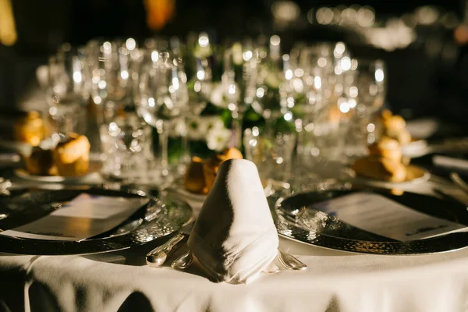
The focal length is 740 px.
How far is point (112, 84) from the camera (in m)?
1.39
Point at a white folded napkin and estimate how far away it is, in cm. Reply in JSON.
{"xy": [235, 226], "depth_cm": 93.5}
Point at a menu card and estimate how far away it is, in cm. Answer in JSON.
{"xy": [385, 218], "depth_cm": 107.7}
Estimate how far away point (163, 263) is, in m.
0.94
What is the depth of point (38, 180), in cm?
124.6
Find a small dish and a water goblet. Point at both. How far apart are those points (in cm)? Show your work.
Small dish: at (58, 178), depth ~ 124.7 cm
Water goblet: at (163, 101), depth ~ 127.7 cm
Gap in the image plane ~ 21.8 cm
Depth gap = 127.7 - 124.7 = 3.0 cm
Total distance = sqrt(gap in the image plane**2 + depth gap**2) = sqrt(21.8**2 + 3.0**2) = 22.0 cm
